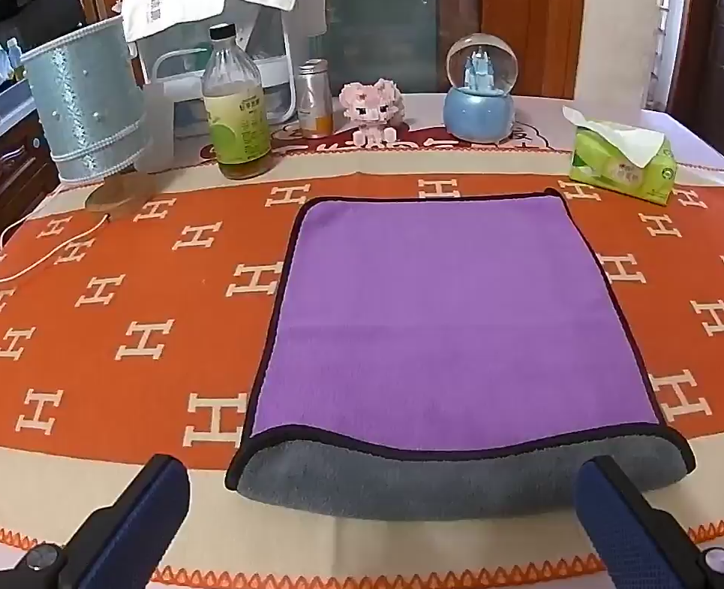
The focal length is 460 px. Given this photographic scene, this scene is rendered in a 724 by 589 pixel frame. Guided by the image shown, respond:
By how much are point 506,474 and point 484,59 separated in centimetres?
53.3

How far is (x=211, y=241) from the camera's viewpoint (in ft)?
1.548

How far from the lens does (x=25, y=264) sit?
486mm

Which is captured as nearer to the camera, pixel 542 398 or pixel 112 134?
pixel 542 398

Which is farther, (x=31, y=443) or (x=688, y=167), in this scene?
(x=688, y=167)

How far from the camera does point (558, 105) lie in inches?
29.74

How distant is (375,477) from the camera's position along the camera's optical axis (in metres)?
0.253

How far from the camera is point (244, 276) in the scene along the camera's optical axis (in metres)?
0.425

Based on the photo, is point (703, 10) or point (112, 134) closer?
point (112, 134)

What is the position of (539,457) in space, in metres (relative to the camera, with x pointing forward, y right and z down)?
(0.252, 0.107, 0.097)

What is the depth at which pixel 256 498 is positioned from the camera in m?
0.246

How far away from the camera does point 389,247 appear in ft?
1.412

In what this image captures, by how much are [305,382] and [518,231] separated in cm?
26.0

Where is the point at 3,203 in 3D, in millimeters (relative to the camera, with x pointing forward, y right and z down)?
(1201, -1216, -333)

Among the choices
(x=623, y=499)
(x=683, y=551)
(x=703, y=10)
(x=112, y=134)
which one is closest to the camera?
(x=683, y=551)

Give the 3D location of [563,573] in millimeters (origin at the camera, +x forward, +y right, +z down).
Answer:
(211, 115, 158)

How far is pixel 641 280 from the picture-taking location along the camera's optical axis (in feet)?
1.270

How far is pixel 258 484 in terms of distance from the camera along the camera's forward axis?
246 millimetres

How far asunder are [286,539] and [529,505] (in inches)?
5.70

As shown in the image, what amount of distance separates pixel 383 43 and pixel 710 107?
9.777 ft

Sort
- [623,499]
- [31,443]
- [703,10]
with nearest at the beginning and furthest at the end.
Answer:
[623,499] < [31,443] < [703,10]

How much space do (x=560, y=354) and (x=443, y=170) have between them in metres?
0.307

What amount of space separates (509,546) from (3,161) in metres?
1.773
